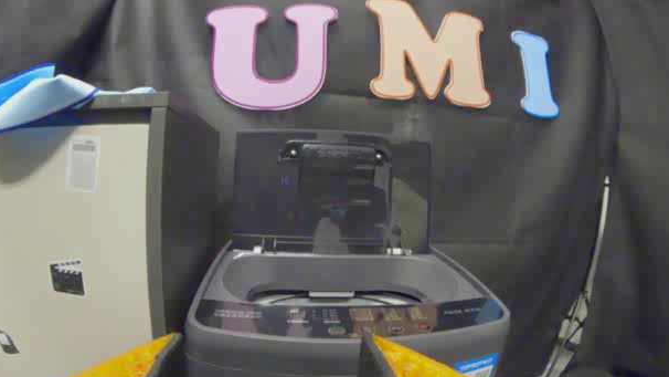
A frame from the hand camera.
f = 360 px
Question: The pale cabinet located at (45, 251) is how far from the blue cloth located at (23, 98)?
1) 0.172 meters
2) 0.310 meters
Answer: 1

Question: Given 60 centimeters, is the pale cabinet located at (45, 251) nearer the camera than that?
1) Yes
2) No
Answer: 1

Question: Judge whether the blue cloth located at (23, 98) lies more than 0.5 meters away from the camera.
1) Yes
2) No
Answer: 2

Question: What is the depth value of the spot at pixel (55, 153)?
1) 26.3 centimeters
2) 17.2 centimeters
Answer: 1

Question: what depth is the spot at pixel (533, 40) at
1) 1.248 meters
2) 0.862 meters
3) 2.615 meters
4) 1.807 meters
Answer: 2

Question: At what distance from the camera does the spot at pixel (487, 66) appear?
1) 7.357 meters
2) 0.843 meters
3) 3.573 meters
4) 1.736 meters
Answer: 2

